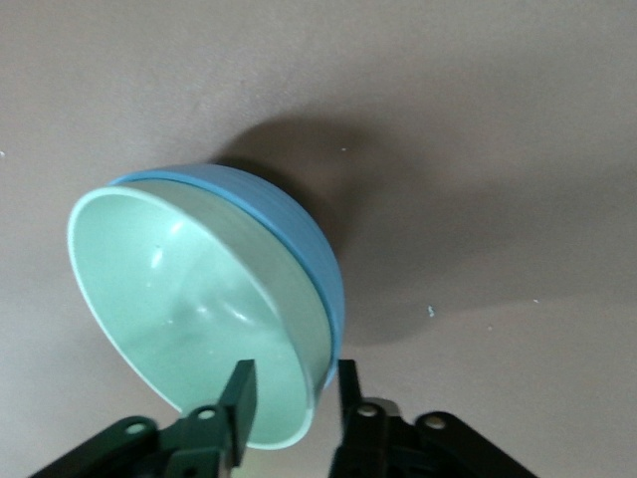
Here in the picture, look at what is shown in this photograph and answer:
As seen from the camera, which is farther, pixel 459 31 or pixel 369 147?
pixel 369 147

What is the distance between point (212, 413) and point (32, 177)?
245 millimetres

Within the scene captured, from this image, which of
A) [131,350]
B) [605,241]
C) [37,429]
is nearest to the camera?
[605,241]

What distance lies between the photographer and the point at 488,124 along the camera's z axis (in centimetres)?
15.4

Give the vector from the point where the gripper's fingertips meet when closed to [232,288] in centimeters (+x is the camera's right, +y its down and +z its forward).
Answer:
(-4.0, -3.2, 5.9)

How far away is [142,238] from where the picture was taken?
7.60 inches

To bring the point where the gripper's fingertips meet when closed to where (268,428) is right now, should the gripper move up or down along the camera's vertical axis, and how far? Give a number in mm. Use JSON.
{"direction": "down", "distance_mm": 29}

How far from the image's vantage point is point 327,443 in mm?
296

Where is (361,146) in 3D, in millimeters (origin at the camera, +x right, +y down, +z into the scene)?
(19, -43, 177)

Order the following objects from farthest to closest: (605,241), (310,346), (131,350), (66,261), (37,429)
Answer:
(37,429) > (66,261) > (131,350) > (605,241) > (310,346)

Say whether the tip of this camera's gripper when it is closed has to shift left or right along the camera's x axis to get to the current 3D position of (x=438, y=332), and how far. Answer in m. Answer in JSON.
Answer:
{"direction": "right", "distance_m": 0.076}

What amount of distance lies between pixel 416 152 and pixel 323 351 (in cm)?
9.4

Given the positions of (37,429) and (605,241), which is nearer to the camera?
(605,241)

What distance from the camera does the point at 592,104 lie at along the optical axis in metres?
0.139

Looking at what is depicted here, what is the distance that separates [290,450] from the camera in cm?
32.1

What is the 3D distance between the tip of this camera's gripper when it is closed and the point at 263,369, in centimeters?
5.3

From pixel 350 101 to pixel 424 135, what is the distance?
0.036 m

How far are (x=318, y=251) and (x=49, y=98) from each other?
196 millimetres

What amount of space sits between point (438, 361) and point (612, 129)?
0.146 metres

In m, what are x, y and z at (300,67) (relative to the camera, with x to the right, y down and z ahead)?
(-0.009, -0.077, 0.169)

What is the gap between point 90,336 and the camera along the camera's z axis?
33.6 centimetres

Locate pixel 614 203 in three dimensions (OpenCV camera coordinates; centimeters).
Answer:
(11.7, -1.5, 15.2)

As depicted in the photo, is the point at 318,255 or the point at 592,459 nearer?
the point at 318,255

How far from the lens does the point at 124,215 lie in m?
0.175

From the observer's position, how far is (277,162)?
0.642 ft

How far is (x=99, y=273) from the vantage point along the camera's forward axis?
0.601ft

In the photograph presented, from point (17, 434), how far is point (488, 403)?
1.627ft
